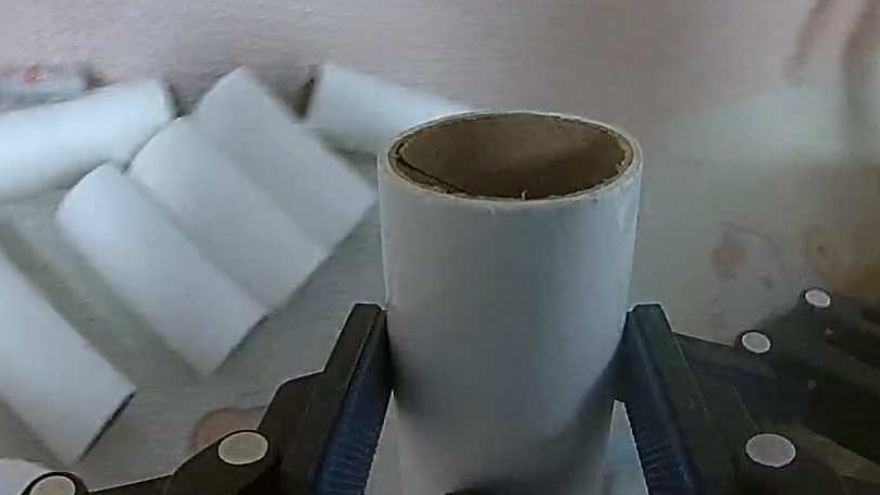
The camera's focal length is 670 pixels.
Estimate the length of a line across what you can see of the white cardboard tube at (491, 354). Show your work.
Physical span ≈ 3.8 cm
Opposite edges: (390, 345), (609, 365)
Apparent span = √((609 − 390)² + (365 − 345)²) = 220 px
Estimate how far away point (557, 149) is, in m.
0.129
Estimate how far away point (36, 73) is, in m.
0.281
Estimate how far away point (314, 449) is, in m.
0.082
